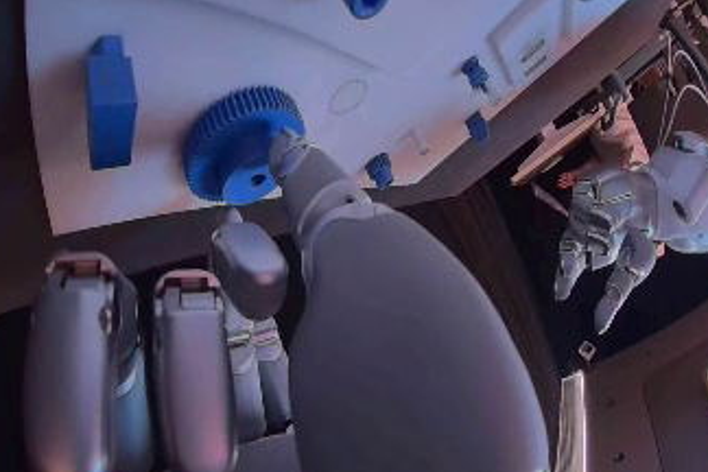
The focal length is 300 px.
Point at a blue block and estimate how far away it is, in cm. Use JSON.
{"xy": [112, 99], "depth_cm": 6.0}
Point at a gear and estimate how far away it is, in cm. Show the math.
Position in the image: (241, 138)
Edges: (210, 200), (269, 86)
Size in the image = √((269 - 210)² + (200 - 86)²) = 128 px
Physical size ≈ 5.4 cm
Distance from the camera = focal length · physical size / size in the image = 300 · 5.4 / 128 = 12.7 cm
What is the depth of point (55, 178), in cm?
9.6
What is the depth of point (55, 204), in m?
0.107
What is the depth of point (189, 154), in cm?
12.1
